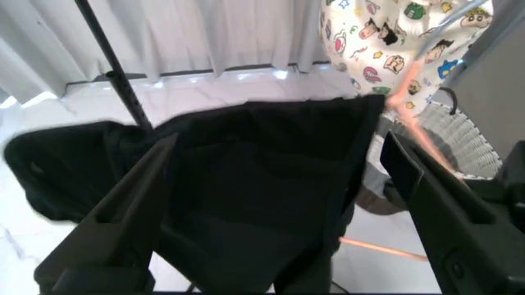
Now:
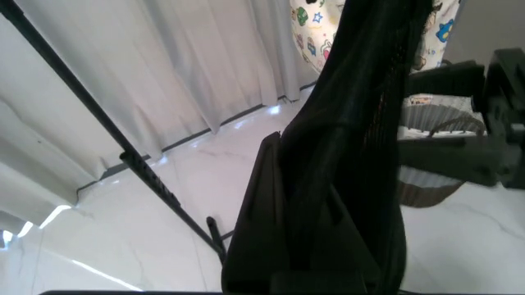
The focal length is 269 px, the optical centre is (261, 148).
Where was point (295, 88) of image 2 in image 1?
[309, 60]
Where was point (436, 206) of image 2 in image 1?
[386, 216]
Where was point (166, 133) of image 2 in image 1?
[170, 59]
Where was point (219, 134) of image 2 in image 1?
[220, 79]
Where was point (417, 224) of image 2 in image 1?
[364, 227]
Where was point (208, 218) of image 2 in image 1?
hidden
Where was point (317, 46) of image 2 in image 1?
[332, 31]
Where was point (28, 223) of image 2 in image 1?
[11, 98]
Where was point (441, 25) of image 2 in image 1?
[445, 62]
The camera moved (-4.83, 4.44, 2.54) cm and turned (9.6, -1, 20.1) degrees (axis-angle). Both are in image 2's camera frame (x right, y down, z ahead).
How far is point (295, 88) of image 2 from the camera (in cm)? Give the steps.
Same point in image 1: (309, 60)
Lens distortion: small
Without the rotation = (309, 60) rotated by (-9.6, 1, -20.1) degrees = (287, 95)
Shift in x = 287 - 295 = -8 px, too small to triangulate
Depth by eye ≈ 169.3 cm
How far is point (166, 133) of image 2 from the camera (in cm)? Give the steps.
Same point in image 1: (170, 59)
Lens distortion: small
Without the rotation = (170, 59) rotated by (-9.6, 1, -20.1) degrees = (161, 140)
Shift in y = 140 - 133 = 7 px, too small to triangulate
Depth by eye ≈ 167.6 cm
